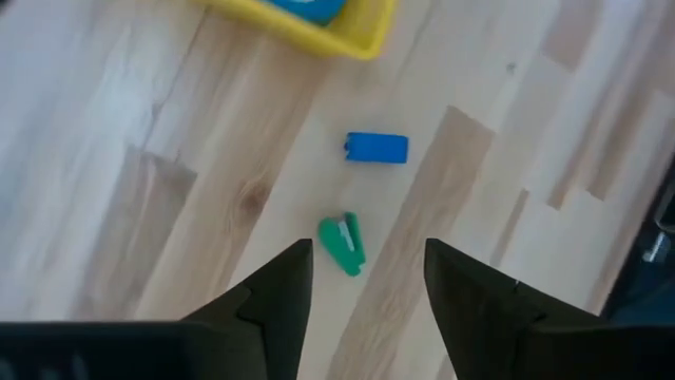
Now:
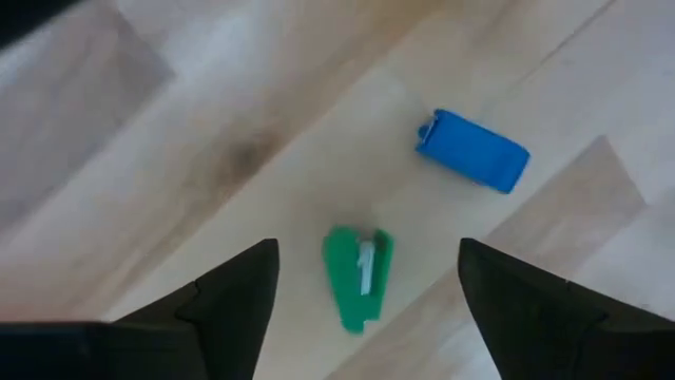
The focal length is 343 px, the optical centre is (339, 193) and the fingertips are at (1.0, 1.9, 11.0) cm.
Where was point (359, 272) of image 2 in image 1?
[344, 240]
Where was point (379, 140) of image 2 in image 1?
[324, 161]
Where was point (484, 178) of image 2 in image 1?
[389, 160]
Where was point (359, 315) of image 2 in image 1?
[353, 264]
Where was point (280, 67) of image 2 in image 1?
[252, 144]
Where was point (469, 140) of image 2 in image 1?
[372, 144]
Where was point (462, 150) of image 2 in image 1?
[370, 150]
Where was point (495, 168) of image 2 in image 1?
[392, 153]
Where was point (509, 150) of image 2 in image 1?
[396, 140]
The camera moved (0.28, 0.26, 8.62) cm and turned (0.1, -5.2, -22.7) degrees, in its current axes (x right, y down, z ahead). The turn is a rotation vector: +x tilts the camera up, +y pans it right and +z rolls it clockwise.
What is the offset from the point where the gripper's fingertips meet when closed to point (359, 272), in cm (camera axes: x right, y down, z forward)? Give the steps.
Same point in image 1: (344, 240)
Lens distortion: small
With the camera's turn undone = (344, 240) rotated by (-0.1, 5.2, 22.7) degrees = (356, 245)
Disparity in y = 245 - 272 = -27 px
Pixels from centre = 245 - 193 = 52 px
Depth = (focal length × move down - pixels from centre × move ahead) / disparity = (343 × 0.26 - 52 × 8.62) / (-27) = (89.18 - 448.24) / (-27) = -359.06 / (-27) = 13.3 cm
Right of the camera = (x - centre x) × depth / focal length = (359 - 339) × 13.3 / 343 = 0.8 cm
Down from the camera = (y - centre y) × depth / focal length = (272 - 193) × 13.3 / 343 = 3.1 cm
Offset = (right, down, depth) - fingertips = (0.8, 3.1, 13.3) - (1.0, 1.9, 11.0) = (-0.2, 1.2, 2.3) cm
Would closing now pinch that exact spot? no
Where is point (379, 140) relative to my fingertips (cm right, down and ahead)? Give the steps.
Same point in image 1: (324, 161)
Lens distortion: small
With the camera's turn undone = (324, 161) rotated by (-0.1, 5.2, 22.7) degrees = (368, 164)
Disparity in y = 164 - 140 = 24 px
Pixels from centre = 164 - 193 = -29 px
Depth = (focal length × move down - pixels from centre × move ahead) / disparity = (343 × 0.26 - (-29) × 8.62) / 24 = (89.18 - (-249.98)) / 24 = 339.16 / 24 = 14.1 cm
Right of the camera = (x - centre x) × depth / focal length = (379 - 339) × 14.1 / 343 = 1.6 cm
Down from the camera = (y - centre y) × depth / focal length = (140 - 193) × 14.1 / 343 = -2.2 cm
Offset = (right, down, depth) - fingertips = (1.6, -2.2, 14.1) - (1.0, 1.9, 11.0) = (0.6, -4.1, 3.1) cm
Would closing now pinch that exact spot? no
